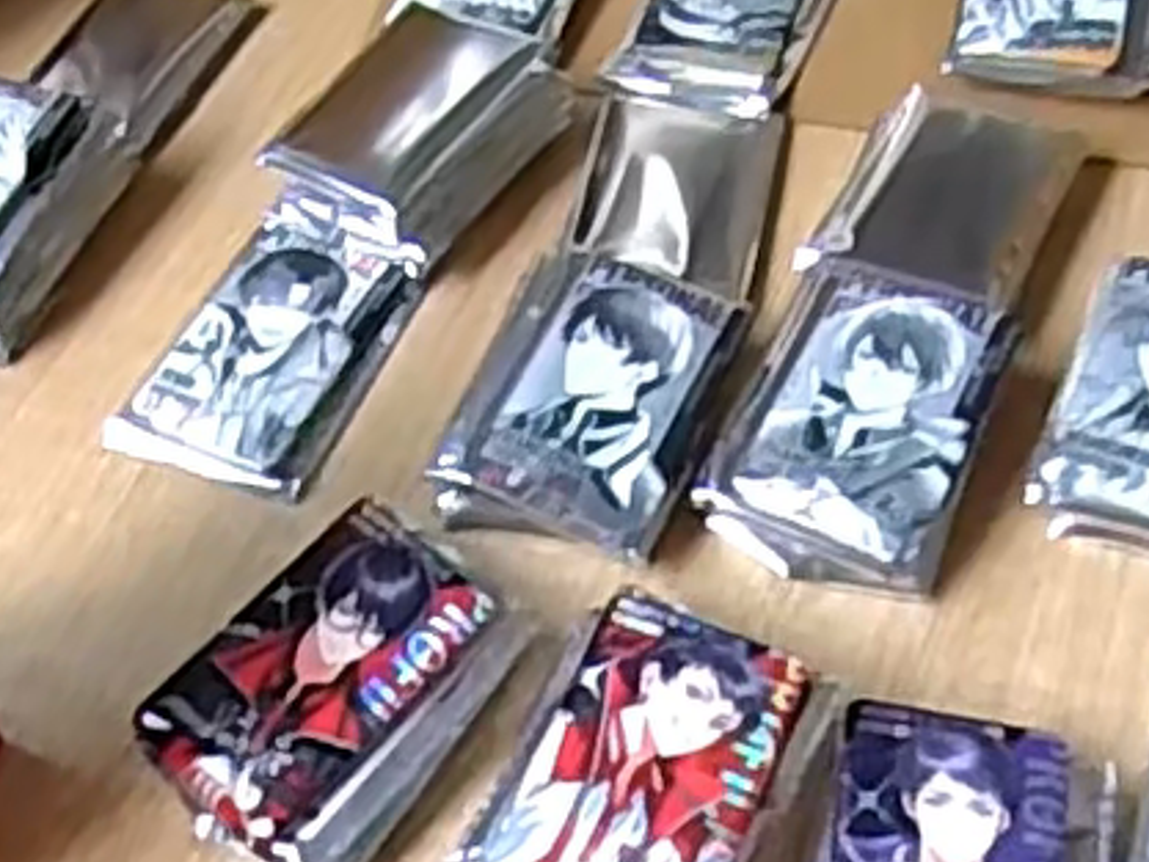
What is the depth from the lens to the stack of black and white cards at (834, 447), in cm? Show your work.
Edge pixels: (897, 273), (794, 579)
Real span parallel to the image plane: about 9.3 cm
Span in pixels = sqrt((897 - 794)^2 + (579 - 273)^2) = 323 px
Focal length: about 1630 px
Depth = focal length * real span / span in pixels = 1630 * 9.3 / 323 = 46.9 cm
